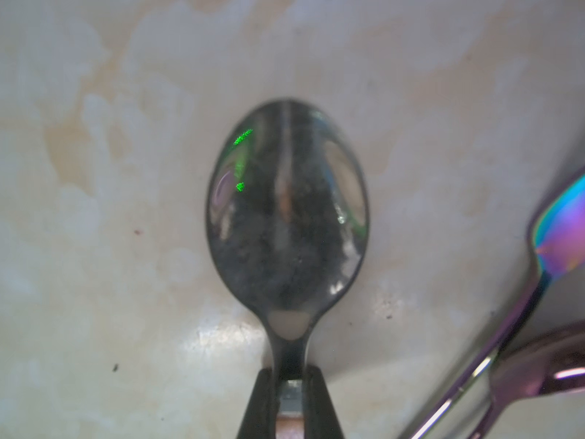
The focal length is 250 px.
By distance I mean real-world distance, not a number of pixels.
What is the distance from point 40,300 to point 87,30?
0.089 m

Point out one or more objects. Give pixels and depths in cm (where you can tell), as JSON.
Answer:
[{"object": "silver spoon", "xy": [286, 213]}, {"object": "rainbow fork", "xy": [584, 224], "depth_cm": 6.9}, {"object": "purple spoon", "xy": [573, 364], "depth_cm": 7.4}]

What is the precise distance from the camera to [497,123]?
6.5 centimetres

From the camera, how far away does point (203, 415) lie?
103 millimetres

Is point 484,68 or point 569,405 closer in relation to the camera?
point 484,68

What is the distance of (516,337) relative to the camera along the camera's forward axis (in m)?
0.081

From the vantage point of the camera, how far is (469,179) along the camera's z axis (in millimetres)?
69

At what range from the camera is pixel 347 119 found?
67 mm

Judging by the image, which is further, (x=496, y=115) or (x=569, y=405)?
(x=569, y=405)

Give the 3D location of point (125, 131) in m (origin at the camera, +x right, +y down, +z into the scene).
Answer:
(-0.048, -0.024, 0.072)

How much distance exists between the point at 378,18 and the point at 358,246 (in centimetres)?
5.4

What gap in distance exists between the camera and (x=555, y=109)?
0.063m

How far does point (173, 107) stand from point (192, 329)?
0.070 meters

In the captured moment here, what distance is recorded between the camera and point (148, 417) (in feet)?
0.350

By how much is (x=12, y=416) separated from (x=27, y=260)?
0.085 meters

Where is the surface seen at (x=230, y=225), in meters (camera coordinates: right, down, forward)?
(-0.018, 0.002, 0.072)

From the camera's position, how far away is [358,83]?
6.5cm
